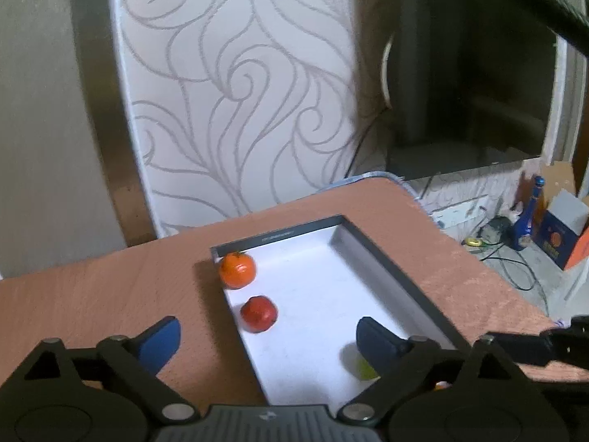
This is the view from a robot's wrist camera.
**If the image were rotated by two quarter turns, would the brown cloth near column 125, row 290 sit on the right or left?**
right

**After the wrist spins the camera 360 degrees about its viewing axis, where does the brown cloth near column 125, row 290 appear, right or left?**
left

